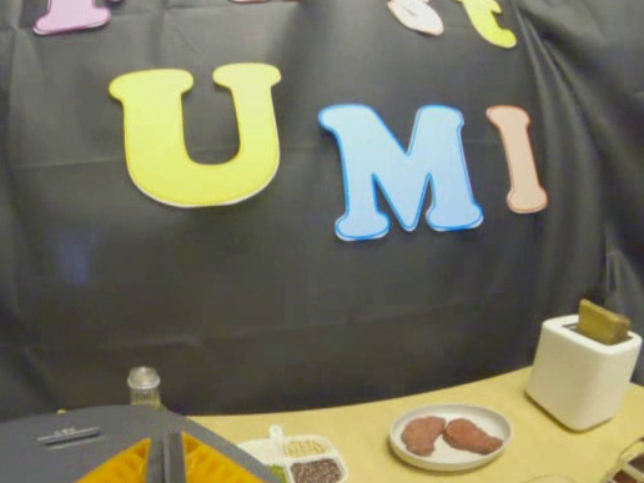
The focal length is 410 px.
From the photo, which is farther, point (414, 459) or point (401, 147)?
point (401, 147)

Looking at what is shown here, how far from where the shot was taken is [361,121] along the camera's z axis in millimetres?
784

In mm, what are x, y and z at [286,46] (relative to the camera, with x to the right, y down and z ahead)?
(-41, -460, 755)

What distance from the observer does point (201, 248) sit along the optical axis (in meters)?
0.675

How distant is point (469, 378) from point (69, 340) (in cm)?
87.4

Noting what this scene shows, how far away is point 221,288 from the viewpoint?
2.246 ft

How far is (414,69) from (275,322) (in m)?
0.705

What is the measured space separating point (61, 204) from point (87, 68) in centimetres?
32.9

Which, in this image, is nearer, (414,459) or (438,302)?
(414,459)

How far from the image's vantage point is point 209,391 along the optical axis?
676 mm

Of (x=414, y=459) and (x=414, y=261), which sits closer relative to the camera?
(x=414, y=459)

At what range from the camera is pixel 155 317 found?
25.44 inches

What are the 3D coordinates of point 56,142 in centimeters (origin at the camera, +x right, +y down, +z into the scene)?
(-47.7, -21.6, 59.7)

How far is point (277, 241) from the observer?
720mm

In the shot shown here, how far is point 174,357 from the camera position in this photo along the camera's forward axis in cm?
65.6

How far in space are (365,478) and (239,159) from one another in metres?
0.627

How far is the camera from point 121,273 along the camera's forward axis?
0.628 metres
